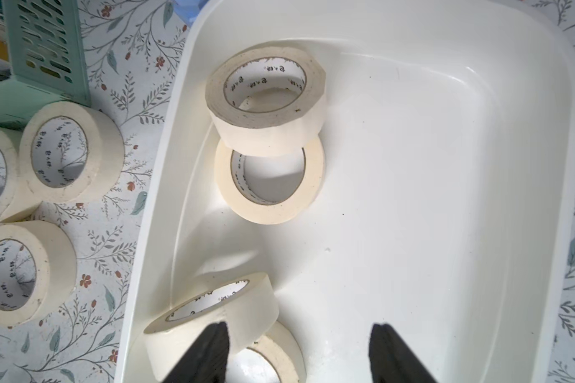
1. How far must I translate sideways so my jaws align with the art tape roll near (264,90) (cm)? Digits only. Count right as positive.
-4.6
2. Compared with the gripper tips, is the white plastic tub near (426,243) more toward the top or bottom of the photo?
top
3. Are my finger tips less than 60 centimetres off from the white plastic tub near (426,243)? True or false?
true
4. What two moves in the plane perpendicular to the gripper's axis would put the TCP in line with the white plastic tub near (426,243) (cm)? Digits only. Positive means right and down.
[13.1, 10.5]
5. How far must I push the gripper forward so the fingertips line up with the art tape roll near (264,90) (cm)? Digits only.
25.8
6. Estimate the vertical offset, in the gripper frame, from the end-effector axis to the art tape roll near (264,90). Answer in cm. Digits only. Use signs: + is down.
-3.1
